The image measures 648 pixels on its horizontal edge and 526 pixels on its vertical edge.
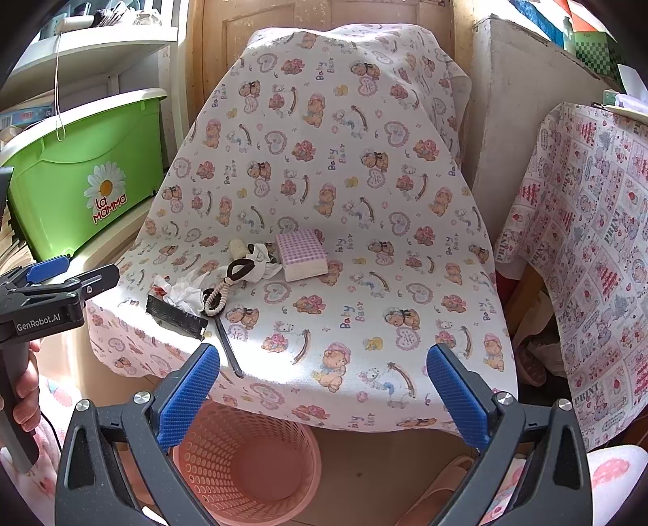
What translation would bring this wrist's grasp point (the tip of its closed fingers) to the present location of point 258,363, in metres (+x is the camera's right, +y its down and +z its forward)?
(-0.059, 0.045, 0.078)

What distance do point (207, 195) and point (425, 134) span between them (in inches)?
13.56

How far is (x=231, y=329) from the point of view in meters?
0.235

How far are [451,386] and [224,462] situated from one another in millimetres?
556

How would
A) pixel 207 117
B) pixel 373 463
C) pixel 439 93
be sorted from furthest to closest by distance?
pixel 373 463, pixel 439 93, pixel 207 117

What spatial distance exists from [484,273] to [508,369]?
16.4cm

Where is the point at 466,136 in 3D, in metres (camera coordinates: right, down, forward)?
(0.321, -0.308, 0.429)

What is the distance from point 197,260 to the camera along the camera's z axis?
328mm

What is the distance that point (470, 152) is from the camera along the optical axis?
16.76 inches

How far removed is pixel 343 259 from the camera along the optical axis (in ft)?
1.082

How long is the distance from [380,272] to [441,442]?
49.9 cm

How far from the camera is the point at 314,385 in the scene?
192mm

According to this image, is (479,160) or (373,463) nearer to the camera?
(479,160)

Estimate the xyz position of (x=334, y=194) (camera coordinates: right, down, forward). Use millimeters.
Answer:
(16, -113, 343)

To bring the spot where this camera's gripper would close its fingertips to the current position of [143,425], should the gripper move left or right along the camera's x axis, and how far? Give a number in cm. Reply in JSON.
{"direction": "left", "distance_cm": 5.5}

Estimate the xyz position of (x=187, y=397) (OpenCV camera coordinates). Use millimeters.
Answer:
(-51, 47, 75)

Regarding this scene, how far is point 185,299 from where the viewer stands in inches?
9.62

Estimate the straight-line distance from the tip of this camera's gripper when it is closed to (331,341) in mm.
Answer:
100

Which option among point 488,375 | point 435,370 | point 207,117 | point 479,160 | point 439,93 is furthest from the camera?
point 479,160

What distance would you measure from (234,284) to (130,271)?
198 mm

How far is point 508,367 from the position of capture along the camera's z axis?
188 mm

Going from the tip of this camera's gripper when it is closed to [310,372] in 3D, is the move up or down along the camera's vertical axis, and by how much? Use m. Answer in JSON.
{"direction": "down", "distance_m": 0.049}

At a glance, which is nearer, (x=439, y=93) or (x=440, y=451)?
(x=439, y=93)

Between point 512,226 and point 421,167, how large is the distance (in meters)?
0.222

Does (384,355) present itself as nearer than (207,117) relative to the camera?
Yes

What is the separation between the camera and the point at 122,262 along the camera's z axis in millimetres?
325

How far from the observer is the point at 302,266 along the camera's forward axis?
28.5cm
